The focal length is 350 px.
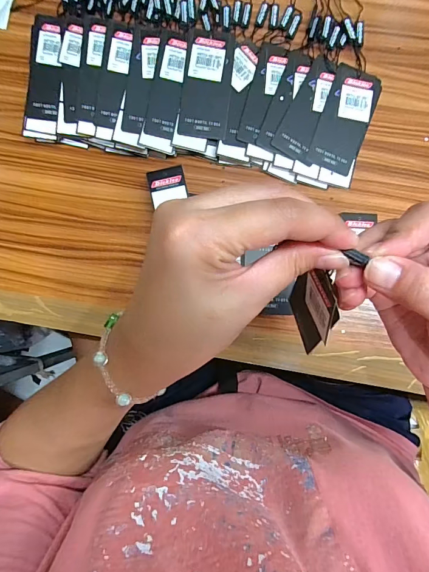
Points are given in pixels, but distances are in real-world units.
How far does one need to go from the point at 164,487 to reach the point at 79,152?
0.339m

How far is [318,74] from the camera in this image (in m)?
0.359

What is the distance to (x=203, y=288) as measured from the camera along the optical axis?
0.141 m

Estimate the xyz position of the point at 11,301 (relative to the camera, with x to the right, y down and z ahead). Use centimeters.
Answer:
(-21.6, 1.6, 36.7)

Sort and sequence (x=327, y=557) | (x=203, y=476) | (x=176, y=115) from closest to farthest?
1. (x=327, y=557)
2. (x=203, y=476)
3. (x=176, y=115)

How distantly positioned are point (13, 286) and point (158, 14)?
33.3 cm

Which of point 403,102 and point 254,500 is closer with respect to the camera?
point 254,500

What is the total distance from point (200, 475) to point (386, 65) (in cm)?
43.7

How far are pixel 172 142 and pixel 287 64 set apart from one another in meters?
0.146

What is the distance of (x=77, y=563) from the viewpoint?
183 millimetres

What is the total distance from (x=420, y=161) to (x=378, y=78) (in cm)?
9.8

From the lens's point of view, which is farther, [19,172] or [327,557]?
[19,172]

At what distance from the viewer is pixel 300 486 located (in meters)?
0.229

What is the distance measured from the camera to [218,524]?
0.194m

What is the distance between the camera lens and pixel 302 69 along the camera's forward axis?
0.359 m

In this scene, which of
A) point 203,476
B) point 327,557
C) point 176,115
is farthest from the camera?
point 176,115

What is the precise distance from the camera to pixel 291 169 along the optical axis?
36.2 cm

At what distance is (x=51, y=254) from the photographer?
1.219 feet

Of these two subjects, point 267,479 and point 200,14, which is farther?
point 200,14

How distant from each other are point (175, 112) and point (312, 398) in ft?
1.196

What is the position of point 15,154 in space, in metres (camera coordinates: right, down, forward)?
(-0.219, -0.145, 0.382)

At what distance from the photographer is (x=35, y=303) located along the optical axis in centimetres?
36.4

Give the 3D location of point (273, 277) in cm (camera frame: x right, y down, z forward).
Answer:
(2.6, -0.4, 15.4)
